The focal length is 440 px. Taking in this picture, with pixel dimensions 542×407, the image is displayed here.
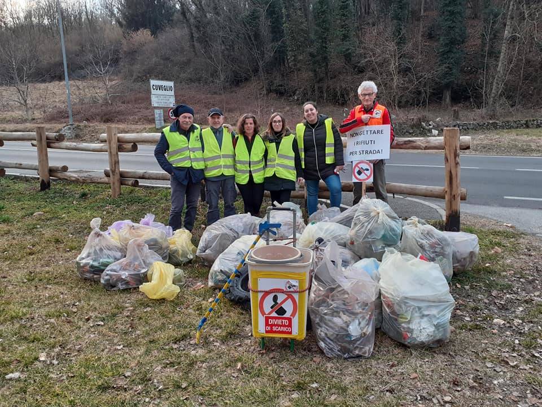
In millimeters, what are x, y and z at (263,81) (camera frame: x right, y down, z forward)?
(-627, -10057, 36375)

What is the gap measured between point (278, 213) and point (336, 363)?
2344 mm

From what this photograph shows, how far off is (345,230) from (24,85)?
36.7 metres

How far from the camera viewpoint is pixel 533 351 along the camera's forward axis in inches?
129

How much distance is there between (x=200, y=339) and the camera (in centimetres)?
353

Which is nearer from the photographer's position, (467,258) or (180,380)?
(180,380)

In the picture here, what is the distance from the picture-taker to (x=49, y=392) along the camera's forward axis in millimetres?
2891

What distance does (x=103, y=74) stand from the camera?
34.8m

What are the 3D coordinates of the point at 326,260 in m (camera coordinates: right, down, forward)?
(0.42, 0.43, 3.34)

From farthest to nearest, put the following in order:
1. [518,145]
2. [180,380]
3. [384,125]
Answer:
[518,145], [384,125], [180,380]

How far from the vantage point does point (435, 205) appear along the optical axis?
7.20 m

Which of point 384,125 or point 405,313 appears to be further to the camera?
point 384,125

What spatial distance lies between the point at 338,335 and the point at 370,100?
130 inches

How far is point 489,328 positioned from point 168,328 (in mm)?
2660

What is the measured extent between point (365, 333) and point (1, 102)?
41.5 meters

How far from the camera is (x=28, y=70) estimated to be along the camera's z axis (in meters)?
33.3

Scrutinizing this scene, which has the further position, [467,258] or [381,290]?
[467,258]

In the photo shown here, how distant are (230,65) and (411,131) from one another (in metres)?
24.7

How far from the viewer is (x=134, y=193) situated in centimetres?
848

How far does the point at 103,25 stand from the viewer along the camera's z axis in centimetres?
5528

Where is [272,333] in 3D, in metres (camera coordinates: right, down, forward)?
(0.01, 0.95, 3.22)

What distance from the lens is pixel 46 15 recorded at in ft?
168

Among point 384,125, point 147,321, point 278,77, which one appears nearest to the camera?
point 147,321
